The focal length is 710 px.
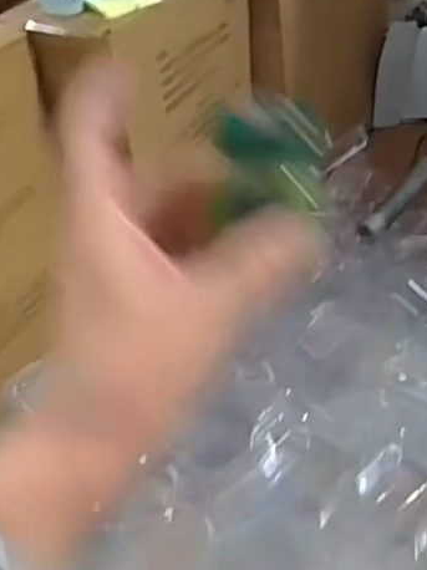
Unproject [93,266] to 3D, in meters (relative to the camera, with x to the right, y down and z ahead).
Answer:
(-0.040, -0.005, 0.246)

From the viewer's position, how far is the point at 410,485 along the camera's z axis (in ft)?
1.691

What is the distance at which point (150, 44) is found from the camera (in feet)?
2.073

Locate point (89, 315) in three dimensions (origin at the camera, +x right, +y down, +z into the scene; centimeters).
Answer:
(-4.1, 1.1, 24.1)

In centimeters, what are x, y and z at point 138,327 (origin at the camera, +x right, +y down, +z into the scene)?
(-2.5, 1.5, 24.1)

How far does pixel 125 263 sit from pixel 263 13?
64.4cm

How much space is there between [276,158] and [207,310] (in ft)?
0.217

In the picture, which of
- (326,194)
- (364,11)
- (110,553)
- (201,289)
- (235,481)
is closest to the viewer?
(201,289)

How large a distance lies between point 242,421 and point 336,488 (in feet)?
0.302

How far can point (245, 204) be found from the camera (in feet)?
0.885

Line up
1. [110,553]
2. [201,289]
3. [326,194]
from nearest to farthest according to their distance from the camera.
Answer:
[201,289] < [110,553] < [326,194]

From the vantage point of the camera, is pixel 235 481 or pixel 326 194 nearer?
pixel 235 481

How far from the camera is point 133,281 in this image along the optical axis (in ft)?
0.807

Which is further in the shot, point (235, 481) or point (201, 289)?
point (235, 481)

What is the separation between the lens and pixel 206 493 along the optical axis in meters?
0.513

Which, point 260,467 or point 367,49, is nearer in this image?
point 260,467

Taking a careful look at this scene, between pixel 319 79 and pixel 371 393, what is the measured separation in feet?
1.605

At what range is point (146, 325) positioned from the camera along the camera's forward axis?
24.1 cm

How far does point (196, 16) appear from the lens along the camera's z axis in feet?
2.302

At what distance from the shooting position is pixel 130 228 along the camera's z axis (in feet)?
0.824

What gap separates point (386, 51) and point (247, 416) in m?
0.702

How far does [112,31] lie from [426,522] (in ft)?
1.459

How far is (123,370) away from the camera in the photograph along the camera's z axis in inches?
9.29
